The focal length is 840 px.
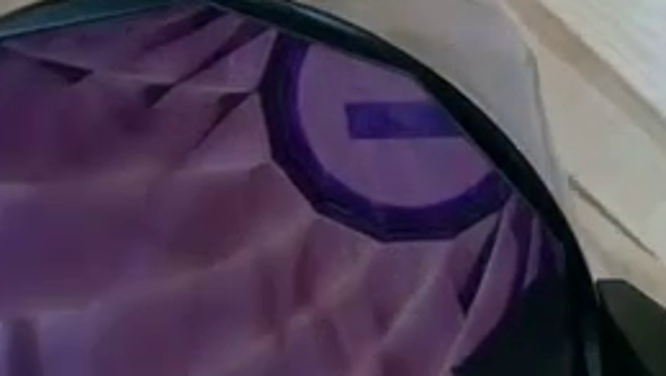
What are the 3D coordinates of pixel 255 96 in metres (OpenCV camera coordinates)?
(-0.013, -0.017, 0.158)

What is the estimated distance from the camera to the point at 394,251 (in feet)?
0.516

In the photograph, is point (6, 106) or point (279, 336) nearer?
point (6, 106)

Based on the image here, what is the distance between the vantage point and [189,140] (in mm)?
150

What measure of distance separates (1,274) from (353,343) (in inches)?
2.21

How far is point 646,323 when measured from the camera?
8.5 centimetres

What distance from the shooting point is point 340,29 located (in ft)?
0.341

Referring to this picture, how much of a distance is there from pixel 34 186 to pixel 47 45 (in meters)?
0.028

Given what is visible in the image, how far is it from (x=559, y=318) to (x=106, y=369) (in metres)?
0.078

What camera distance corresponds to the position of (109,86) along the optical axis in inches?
5.24

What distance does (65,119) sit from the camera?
129 mm

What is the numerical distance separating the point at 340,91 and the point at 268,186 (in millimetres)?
22

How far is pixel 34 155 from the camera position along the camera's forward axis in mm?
128

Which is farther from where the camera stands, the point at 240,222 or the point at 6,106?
the point at 240,222

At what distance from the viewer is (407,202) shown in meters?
0.159

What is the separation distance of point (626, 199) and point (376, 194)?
0.197 meters

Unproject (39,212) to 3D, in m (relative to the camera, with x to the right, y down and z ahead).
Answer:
(-0.042, 0.003, 0.133)

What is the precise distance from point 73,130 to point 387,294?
59mm

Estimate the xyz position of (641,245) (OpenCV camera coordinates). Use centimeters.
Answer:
(12.5, 2.4, 32.2)

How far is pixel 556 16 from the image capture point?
33.5cm
